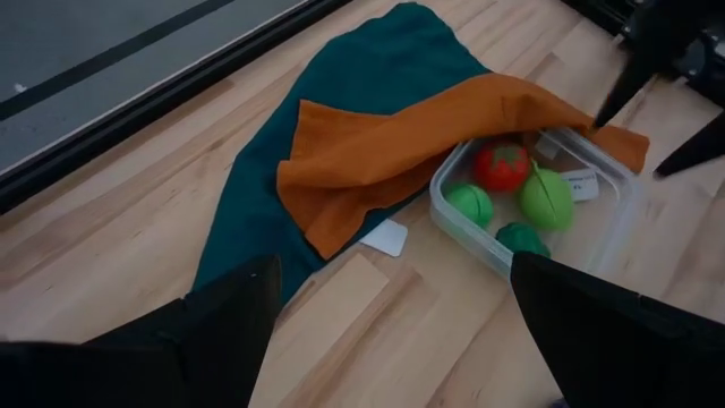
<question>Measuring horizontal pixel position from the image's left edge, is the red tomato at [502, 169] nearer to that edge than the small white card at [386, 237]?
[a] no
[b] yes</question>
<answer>a</answer>
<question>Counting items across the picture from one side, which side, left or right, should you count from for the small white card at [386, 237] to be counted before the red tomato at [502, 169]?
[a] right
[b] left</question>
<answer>b</answer>
